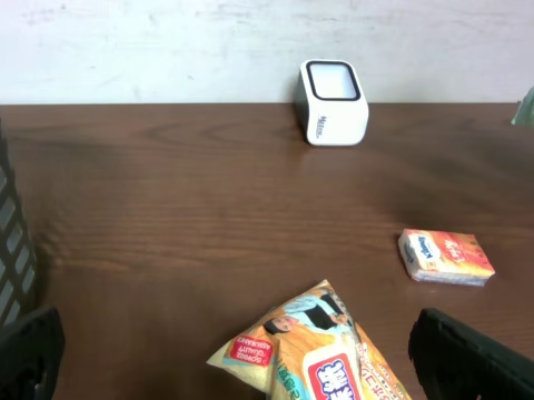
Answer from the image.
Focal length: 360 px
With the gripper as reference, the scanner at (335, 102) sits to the right.
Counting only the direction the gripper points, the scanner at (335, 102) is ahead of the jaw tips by 16.7in.
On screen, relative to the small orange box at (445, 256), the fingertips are lower.
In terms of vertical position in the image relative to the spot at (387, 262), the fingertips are further down.
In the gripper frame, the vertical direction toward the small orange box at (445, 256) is down.
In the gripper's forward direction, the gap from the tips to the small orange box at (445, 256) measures 8.7in.
